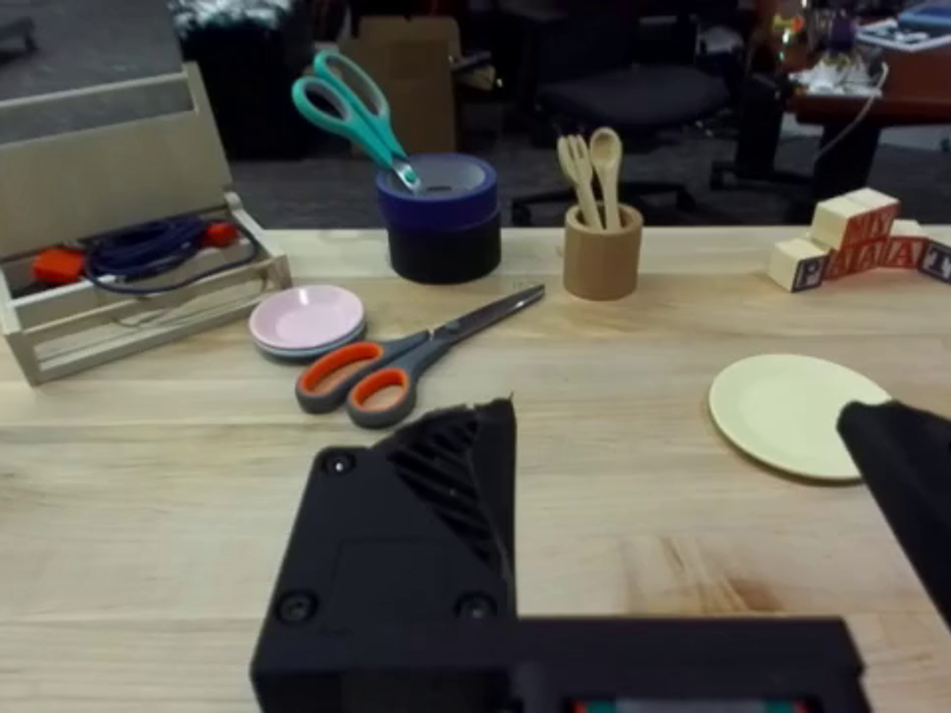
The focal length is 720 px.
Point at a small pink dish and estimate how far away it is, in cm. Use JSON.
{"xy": [308, 317], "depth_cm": 52.2}
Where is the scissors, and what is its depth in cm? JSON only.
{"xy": [369, 367], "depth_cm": 47.2}
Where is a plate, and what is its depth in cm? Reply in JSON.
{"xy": [783, 395], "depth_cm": 45.9}
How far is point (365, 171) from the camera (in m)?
2.995
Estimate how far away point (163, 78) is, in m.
0.541
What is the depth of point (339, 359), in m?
0.482
